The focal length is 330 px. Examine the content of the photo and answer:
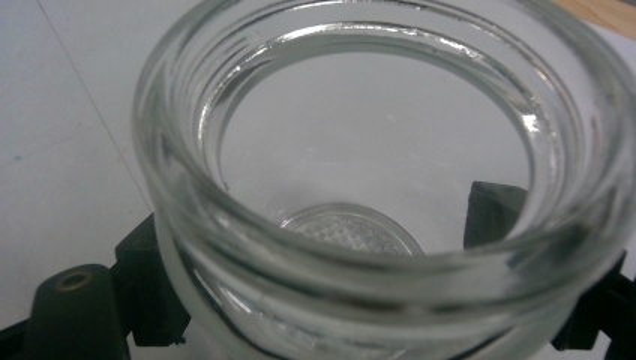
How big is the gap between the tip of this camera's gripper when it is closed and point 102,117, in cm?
14.8

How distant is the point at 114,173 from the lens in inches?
6.16

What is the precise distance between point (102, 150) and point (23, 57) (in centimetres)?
11.1

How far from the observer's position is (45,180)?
0.154 meters

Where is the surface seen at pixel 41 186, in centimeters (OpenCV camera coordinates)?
(-13.0, 0.3, 15.2)

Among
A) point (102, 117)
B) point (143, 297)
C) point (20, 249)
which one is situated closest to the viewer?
point (143, 297)

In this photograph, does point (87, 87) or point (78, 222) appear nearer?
point (78, 222)

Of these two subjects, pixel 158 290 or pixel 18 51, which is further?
pixel 18 51

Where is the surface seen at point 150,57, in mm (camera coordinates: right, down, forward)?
(-106, -77, 206)

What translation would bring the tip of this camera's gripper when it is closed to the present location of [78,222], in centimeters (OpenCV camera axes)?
(-11.3, 1.2, 2.9)

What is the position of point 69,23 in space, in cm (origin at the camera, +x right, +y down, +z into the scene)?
(-17.7, -11.1, 23.1)

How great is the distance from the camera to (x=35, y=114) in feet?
0.589

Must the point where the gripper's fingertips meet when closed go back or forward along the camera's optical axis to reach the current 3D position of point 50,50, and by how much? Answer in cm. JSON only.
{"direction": "forward", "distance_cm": 10.0}

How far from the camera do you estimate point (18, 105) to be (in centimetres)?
18.4

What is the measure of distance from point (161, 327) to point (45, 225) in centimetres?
11.2

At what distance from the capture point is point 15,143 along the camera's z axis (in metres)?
0.168

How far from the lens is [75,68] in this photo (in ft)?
0.663

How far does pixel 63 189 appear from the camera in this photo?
15.1 cm

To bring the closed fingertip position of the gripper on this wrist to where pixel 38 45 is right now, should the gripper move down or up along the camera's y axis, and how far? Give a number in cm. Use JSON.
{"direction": "up", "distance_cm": 9.6}

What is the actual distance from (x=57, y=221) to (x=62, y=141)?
5.0 cm

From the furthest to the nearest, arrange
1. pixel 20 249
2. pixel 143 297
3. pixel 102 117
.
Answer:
pixel 102 117, pixel 20 249, pixel 143 297

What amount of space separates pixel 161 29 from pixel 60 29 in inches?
2.77

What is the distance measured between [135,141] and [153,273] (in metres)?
0.123

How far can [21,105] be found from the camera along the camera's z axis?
0.602 ft

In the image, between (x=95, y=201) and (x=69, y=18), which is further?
(x=69, y=18)

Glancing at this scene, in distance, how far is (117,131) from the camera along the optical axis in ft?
0.564
